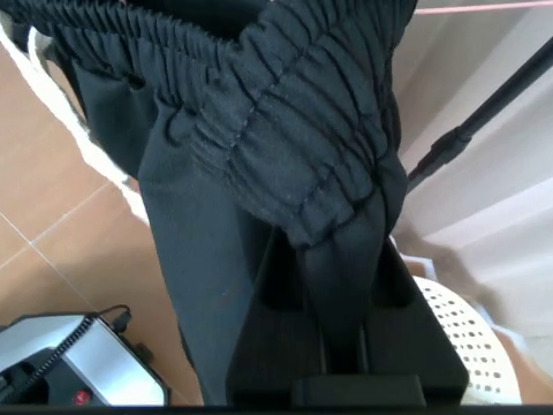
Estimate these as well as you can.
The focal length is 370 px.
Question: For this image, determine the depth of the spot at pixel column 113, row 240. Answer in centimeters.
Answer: approx. 119.4 cm

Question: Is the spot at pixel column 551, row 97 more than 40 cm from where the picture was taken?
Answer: yes

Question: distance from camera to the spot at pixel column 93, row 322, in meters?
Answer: approx. 0.861 m

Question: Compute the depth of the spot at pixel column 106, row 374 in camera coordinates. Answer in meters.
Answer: approx. 0.835 m

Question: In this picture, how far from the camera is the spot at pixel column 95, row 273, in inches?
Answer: approx. 45.3 in

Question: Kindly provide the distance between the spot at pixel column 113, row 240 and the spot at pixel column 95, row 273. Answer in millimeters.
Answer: approx. 114 mm

